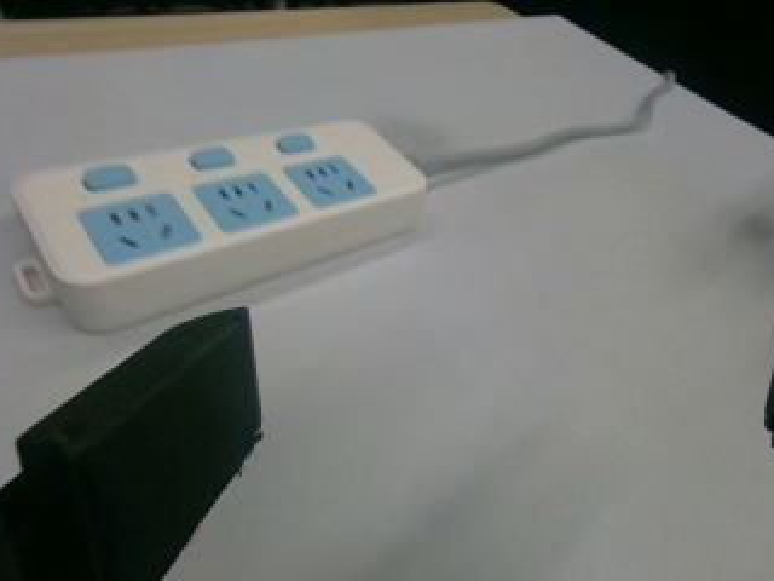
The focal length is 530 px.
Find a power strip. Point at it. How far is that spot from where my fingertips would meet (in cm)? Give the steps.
Where the fingertips would meet: pixel (509, 325), depth ≈ 11.4 cm
Power strip: pixel (163, 226), depth ≈ 20.4 cm
Forward = object depth - fingertip depth = 20.4 - 11.4 = 9.0 cm
Right of the fingertips ≈ -12.7 cm
Down from the fingertips ≈ -3.3 cm
Total distance = √(forward² + right² + down²) = √(9.0² + (-12.7)² + (-3.3)²) = 15.9 cm
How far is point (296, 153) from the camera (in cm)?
26.1
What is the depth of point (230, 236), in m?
0.210
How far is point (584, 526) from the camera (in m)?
0.198
